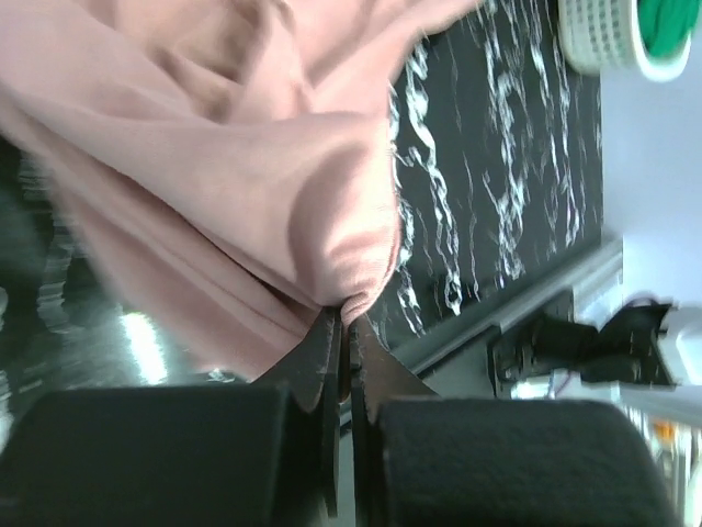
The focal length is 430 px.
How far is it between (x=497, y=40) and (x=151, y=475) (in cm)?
49.4

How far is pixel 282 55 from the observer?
248 millimetres

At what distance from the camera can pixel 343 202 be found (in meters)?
0.136

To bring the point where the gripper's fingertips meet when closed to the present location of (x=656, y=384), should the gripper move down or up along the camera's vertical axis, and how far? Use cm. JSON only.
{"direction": "down", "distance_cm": 9.3}

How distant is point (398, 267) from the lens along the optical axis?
0.365m

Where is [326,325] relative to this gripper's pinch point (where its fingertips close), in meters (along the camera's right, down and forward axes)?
(-0.006, -0.003, -0.026)

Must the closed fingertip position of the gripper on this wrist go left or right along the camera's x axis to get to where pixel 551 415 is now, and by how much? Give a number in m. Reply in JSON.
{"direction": "right", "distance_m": 0.017}

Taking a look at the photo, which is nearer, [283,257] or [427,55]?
[283,257]

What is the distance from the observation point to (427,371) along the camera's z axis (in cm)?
40.2

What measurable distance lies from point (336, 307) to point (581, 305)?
59.3cm

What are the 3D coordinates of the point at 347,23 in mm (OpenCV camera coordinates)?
(-4, -171, 297)

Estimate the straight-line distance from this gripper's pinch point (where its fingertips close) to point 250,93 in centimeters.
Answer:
15.1

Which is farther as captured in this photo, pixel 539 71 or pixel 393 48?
pixel 539 71

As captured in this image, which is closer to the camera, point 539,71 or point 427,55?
point 427,55

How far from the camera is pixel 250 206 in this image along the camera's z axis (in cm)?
14.2

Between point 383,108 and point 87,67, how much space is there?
20.4 centimetres

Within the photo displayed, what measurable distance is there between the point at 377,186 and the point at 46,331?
17.9 centimetres

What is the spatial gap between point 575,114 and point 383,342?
0.422 meters

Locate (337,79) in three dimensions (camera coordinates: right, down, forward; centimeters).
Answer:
(-1.0, -12.6, 28.5)

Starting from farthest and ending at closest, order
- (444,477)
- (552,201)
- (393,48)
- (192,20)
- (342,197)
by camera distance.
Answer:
(552,201) > (393,48) > (192,20) > (342,197) > (444,477)

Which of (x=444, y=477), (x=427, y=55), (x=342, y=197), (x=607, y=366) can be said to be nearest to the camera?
(x=444, y=477)

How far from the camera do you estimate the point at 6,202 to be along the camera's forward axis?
7.57 inches

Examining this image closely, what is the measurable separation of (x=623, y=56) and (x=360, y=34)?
0.340 meters

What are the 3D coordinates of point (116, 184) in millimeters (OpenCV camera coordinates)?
(-103, -36, 185)

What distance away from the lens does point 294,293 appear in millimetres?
145

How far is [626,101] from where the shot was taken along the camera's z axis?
2.106 ft

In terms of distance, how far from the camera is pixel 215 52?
0.238m
